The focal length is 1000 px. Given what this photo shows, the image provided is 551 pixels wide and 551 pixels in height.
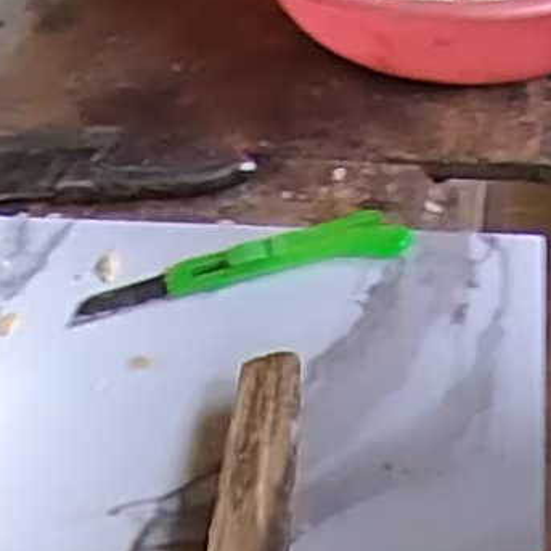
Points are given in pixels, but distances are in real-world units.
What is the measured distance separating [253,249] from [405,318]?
9.9cm

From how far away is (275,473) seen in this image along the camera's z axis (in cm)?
46.3

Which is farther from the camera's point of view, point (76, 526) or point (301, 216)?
point (301, 216)

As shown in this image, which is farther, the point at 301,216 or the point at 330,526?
the point at 301,216

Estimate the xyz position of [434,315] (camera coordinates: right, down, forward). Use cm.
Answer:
(8.8, 2.2, 55.2)

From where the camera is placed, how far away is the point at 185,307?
0.57m

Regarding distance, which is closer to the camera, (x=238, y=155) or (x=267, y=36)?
(x=238, y=155)

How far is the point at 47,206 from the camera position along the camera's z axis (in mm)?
656

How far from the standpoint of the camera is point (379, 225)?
596 mm

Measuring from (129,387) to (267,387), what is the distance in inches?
3.61

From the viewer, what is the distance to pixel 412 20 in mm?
597

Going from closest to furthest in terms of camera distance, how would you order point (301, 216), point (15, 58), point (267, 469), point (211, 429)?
point (267, 469) → point (211, 429) → point (301, 216) → point (15, 58)

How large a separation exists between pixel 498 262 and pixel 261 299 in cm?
13.7

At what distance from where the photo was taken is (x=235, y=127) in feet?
2.27

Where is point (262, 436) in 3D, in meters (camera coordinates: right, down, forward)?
(-0.006, 0.076, 0.479)

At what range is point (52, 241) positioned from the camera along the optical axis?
2.060 feet

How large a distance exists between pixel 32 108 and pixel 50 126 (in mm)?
22

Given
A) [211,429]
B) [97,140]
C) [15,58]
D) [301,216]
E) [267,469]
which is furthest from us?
[15,58]

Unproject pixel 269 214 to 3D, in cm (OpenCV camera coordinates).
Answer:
(-0.4, -3.9, 63.5)

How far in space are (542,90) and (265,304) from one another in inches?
10.13

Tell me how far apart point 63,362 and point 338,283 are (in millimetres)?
158

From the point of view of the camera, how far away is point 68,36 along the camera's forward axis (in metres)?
0.79

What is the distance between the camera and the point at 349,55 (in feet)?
2.27
